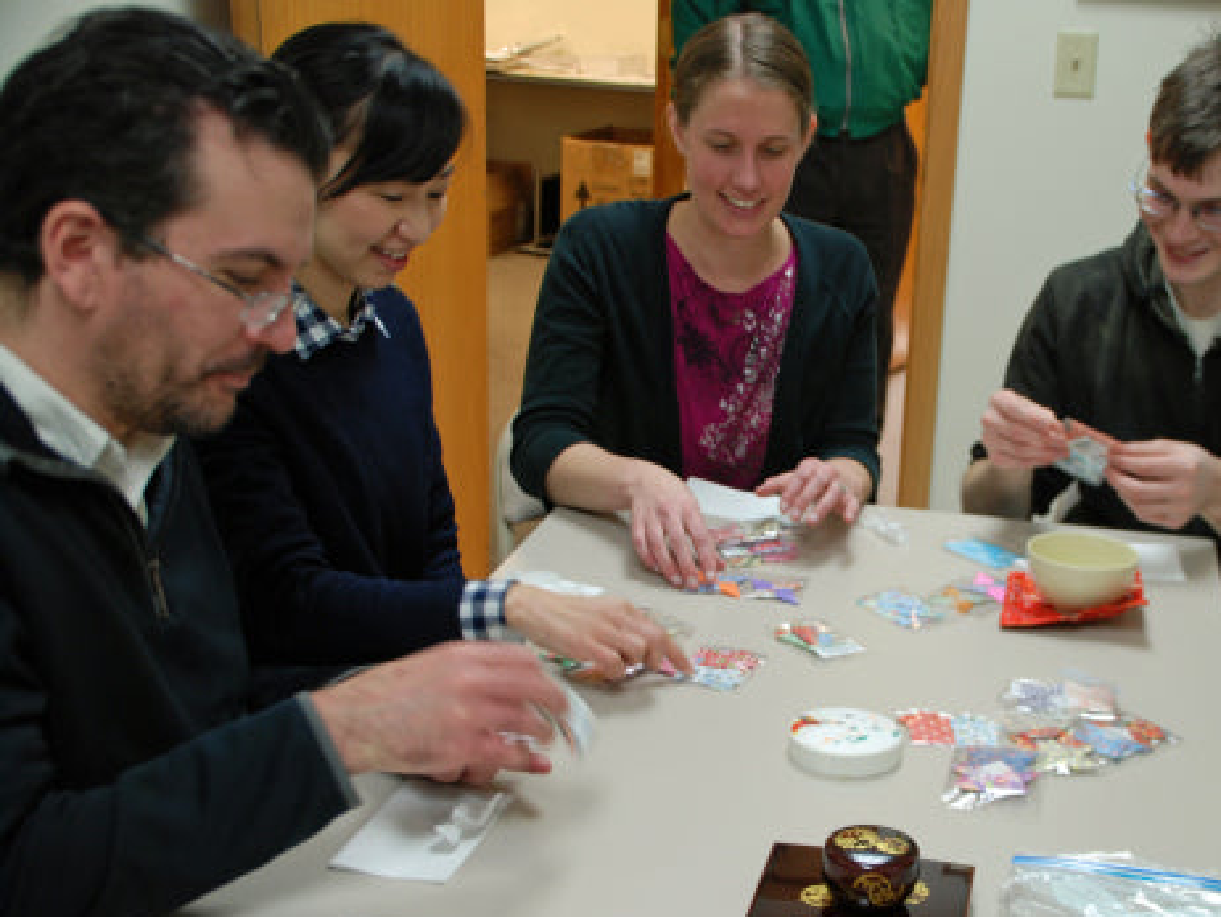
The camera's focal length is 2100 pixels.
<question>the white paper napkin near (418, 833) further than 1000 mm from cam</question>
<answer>yes</answer>
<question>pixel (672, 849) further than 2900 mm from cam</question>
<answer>no</answer>
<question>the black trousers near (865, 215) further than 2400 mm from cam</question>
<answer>yes</answer>
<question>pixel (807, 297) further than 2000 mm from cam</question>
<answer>yes</answer>
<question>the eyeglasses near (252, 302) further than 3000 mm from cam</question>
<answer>no</answer>
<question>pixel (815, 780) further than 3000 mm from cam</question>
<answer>no</answer>
